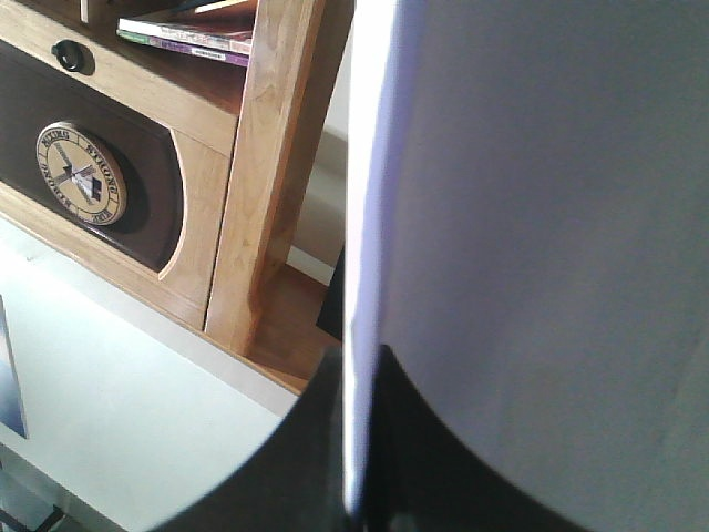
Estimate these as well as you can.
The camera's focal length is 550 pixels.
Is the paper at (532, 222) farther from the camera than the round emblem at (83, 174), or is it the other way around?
the round emblem
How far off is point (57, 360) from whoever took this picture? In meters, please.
roughly 1.140 m
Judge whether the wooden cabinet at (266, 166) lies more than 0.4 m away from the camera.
yes
